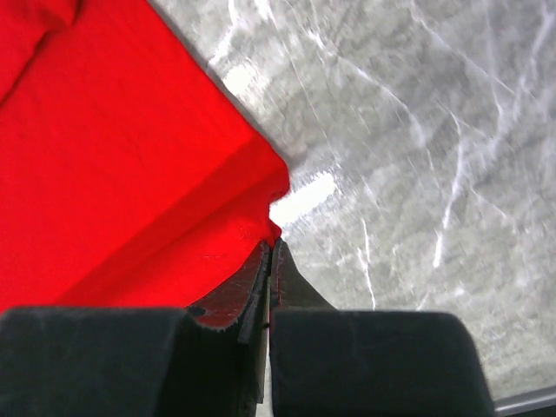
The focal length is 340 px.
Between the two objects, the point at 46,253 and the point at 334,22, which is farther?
the point at 46,253

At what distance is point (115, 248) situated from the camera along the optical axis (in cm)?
25.6

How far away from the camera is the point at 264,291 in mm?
98

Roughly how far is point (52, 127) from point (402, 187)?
22.0 centimetres

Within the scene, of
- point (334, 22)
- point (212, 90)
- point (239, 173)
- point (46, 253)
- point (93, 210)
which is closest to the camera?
point (334, 22)

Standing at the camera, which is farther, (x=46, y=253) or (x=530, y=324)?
(x=46, y=253)

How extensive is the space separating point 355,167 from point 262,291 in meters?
0.122

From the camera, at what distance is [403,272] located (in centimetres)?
22.5

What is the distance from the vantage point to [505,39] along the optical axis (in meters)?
0.156

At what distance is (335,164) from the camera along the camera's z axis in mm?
199

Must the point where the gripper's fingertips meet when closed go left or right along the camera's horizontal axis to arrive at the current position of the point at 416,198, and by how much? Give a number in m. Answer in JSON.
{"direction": "right", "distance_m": 0.082}

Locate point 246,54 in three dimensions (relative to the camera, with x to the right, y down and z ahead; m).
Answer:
(-0.020, -0.080, 0.179)

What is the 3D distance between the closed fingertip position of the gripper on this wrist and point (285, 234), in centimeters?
7.9

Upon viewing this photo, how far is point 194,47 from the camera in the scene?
18.2 cm

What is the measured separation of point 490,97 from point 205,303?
16.8 centimetres

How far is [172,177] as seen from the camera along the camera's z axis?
0.218m

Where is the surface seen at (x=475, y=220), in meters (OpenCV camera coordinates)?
(0.112, 0.008, 0.199)

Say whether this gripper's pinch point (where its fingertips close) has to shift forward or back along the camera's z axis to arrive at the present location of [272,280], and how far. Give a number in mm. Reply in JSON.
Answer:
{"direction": "back", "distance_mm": 47}

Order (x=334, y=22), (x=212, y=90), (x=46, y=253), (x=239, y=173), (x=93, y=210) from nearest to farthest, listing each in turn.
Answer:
1. (x=334, y=22)
2. (x=212, y=90)
3. (x=239, y=173)
4. (x=93, y=210)
5. (x=46, y=253)

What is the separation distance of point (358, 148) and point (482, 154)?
0.215 feet

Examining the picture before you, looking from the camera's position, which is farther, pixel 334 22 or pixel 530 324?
pixel 530 324

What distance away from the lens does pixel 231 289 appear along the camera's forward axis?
91 mm

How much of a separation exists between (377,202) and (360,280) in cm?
6.0

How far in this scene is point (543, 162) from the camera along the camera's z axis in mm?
177

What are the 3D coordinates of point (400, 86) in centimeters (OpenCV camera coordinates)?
(5.9, -6.1, 17.3)

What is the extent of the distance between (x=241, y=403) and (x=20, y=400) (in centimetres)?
5.1

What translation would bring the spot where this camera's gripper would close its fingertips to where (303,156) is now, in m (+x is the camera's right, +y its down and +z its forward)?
(0.016, -0.048, 0.051)
